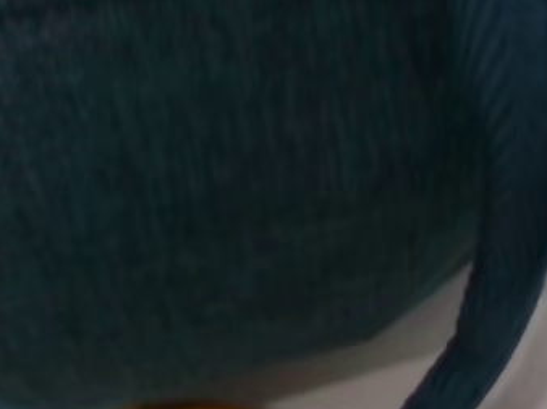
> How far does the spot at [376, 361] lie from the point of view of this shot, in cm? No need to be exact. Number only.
30
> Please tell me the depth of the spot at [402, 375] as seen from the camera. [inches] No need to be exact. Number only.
12
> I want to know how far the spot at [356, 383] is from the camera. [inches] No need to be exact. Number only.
12
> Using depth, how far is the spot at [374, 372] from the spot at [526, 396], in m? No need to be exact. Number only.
0.04
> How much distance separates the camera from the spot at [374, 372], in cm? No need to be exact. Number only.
30
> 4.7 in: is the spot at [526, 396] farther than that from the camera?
Yes.
